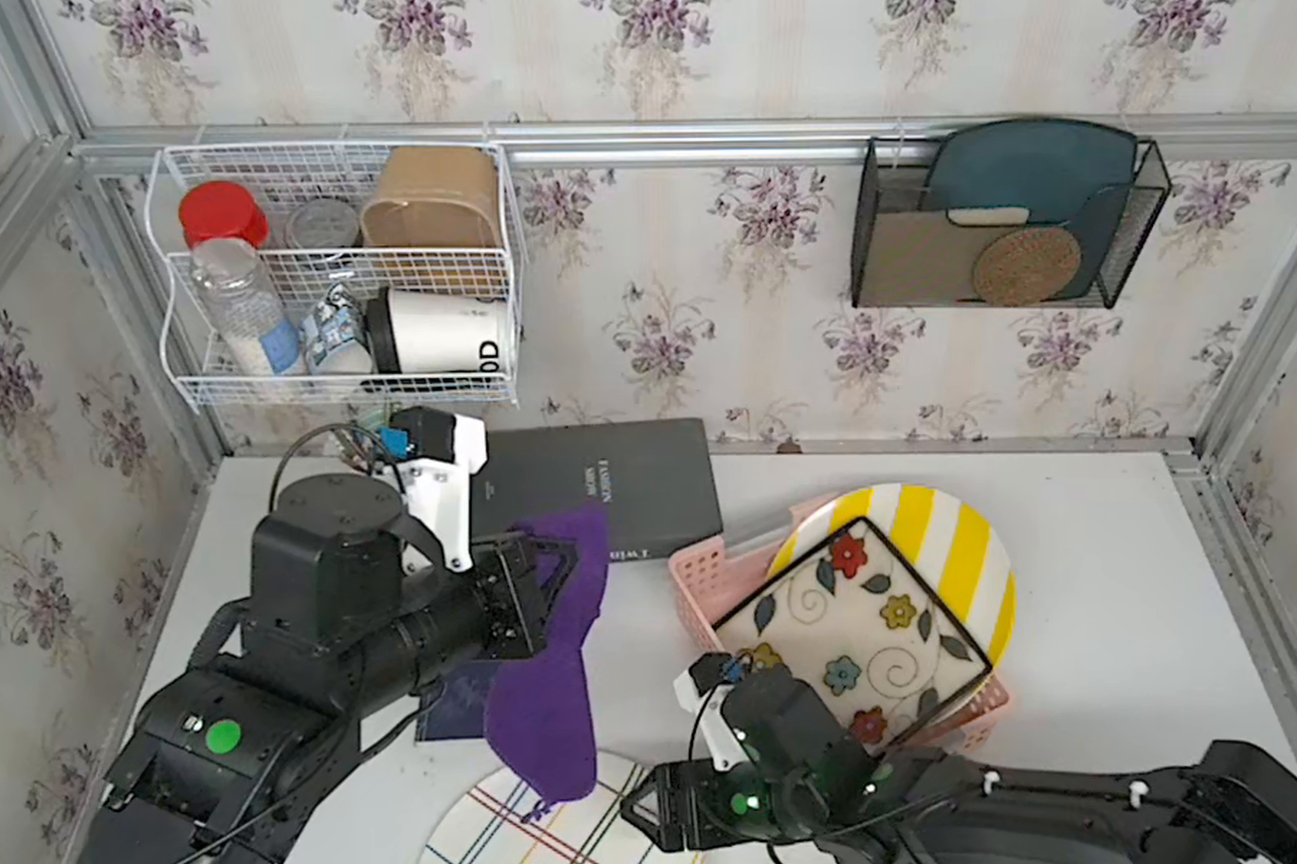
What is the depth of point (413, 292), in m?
0.972
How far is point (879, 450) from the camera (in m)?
1.263
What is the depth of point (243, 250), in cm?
87.6
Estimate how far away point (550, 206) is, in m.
1.053
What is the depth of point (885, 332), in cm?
116.8
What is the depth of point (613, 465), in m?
1.161
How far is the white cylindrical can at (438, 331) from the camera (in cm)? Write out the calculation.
Edges: (367, 331), (509, 331)
Actual span ≈ 12.4 cm
Span in the image = 509 − 367 = 142 px
Focal length ≈ 1050 px
Distance = focal length × actual span ÷ span in the image = 1050 × 12.4 ÷ 142 = 91.7 cm
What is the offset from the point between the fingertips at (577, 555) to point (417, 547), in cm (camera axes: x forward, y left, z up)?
-17.4, 5.8, 0.6
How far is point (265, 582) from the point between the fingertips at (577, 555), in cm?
23.3
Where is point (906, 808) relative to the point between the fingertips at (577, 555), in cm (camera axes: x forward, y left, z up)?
-4.3, -20.1, -15.1
